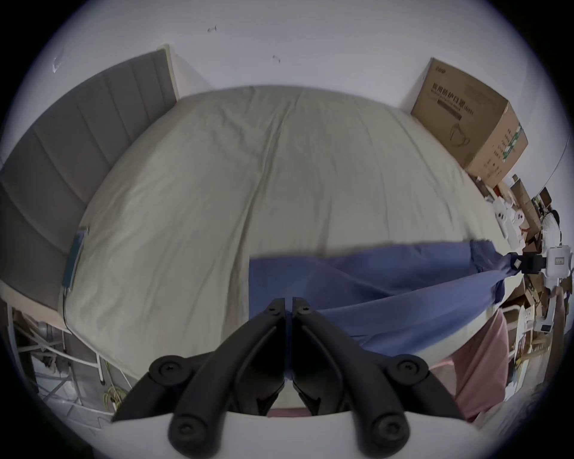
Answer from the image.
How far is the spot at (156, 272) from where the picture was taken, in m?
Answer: About 0.201 metres from the camera.
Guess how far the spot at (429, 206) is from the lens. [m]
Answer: The spot at (429, 206) sits about 0.308 metres away.
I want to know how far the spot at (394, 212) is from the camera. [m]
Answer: It's about 0.286 metres away.
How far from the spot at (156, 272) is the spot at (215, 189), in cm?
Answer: Around 17.5 centimetres.
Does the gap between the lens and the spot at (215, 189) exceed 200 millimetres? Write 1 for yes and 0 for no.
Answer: 1
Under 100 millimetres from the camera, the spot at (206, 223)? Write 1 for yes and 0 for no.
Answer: 0
